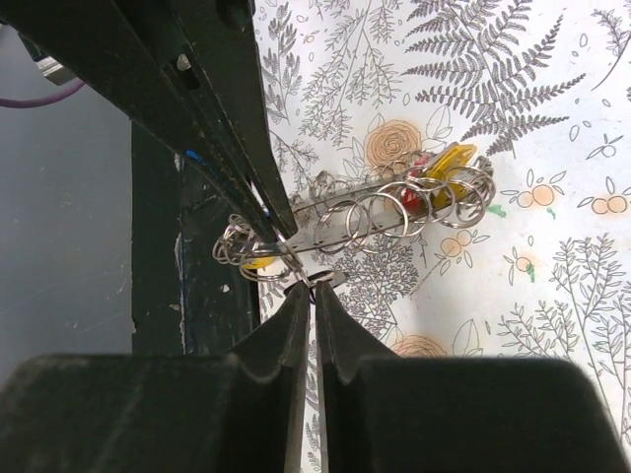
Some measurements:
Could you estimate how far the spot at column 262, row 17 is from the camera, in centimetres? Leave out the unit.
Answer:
33.4
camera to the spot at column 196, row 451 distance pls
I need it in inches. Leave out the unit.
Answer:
1.1
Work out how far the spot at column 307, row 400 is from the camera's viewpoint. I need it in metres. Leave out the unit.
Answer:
0.074
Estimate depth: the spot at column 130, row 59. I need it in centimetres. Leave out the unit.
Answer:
8.6
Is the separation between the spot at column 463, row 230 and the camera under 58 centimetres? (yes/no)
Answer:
yes
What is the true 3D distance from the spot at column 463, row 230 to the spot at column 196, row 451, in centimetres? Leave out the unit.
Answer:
23.7
